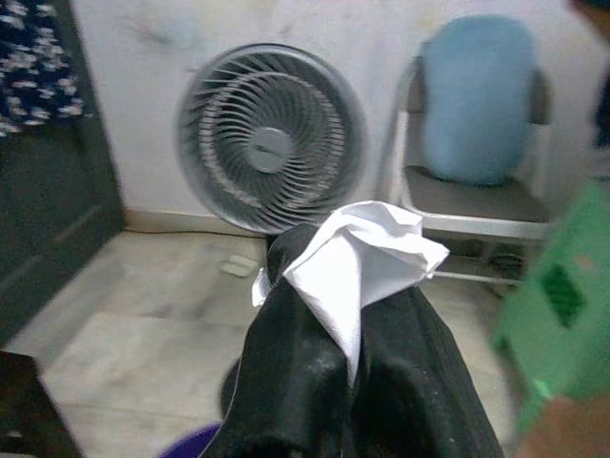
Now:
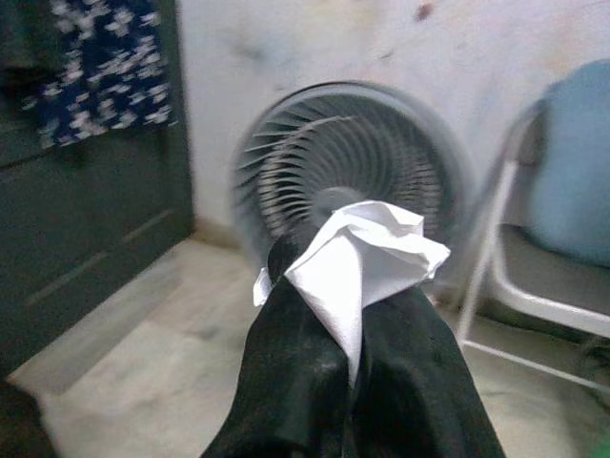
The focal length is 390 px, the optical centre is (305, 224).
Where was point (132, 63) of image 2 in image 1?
[36, 56]
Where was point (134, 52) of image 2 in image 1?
[36, 45]
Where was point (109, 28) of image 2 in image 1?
[5, 20]
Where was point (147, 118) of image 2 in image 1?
[61, 112]
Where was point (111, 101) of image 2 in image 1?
[19, 97]
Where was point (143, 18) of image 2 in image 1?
[40, 7]
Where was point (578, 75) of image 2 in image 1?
[442, 33]
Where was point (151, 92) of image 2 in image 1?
[60, 84]
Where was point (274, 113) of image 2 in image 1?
[207, 74]
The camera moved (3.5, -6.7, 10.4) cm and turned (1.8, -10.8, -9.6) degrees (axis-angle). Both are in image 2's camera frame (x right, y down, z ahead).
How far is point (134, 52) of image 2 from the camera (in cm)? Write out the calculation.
In image 1: (36, 45)
Lens distortion: small
Corrected for the turn = (36, 45) rotated by (-1.8, 10.8, 9.6) degrees = (163, 44)
Disparity in x = 163 − 134 = 29 px
Pixels from centre = 163 − 305 = -142 px
Depth = (focal length × move right − pixels from centre × move ahead) / disparity = (390 × 3.5 − (-142) × 10.4) / 29 = (1365 − (-1476.8)) / 29 = 2841.8 / 29 = 98.0 cm
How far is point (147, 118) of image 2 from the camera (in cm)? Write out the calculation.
In image 1: (61, 112)
Lens distortion: small
Corrected for the turn = (61, 112) rotated by (-1.8, 10.8, 9.6) degrees = (173, 105)
Disparity in x = 173 − 147 = 26 px
Pixels from centre = 173 − 305 = -132 px
Depth = (focal length × move right − pixels from centre × move ahead) / disparity = (390 × 3.5 − (-132) × 10.4) / 26 = (1365 − (-1372.8)) / 26 = 2737.8 / 26 = 105.3 cm
